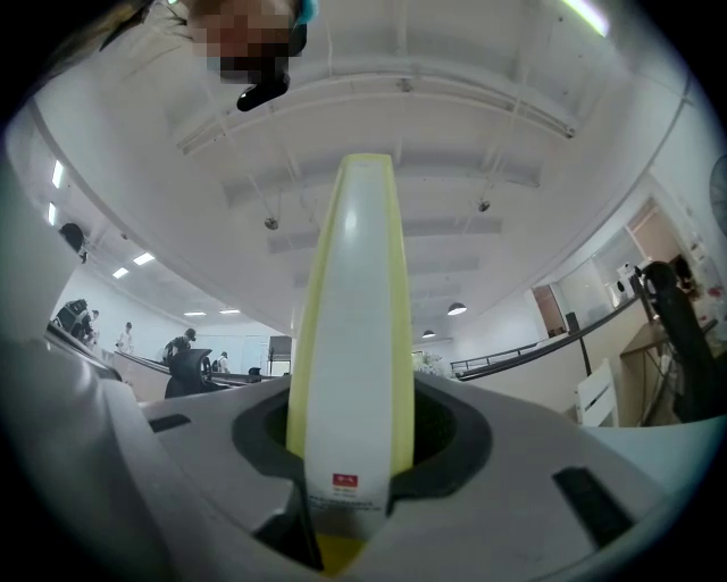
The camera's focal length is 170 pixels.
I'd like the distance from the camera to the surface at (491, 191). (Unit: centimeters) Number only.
244.2
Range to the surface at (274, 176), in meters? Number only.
2.142
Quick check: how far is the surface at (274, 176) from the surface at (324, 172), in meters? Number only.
0.763
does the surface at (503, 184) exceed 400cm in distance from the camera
No.
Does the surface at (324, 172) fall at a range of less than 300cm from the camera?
Yes.
